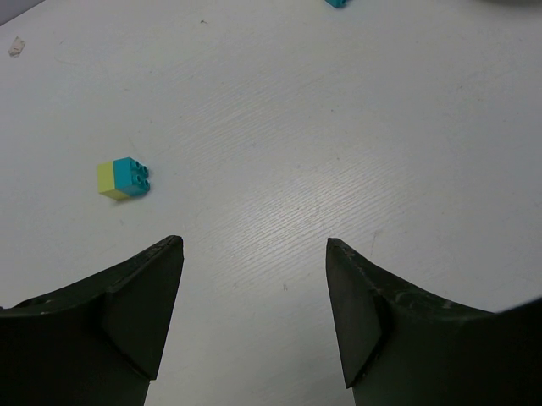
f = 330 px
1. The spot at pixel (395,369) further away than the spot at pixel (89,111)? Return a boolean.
false
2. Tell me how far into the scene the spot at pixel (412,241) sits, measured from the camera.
30.8 cm
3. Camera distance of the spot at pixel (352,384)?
10.2 cm
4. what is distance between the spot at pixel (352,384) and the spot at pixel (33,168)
44.2 cm
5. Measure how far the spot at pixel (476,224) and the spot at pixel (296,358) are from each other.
20.5 cm
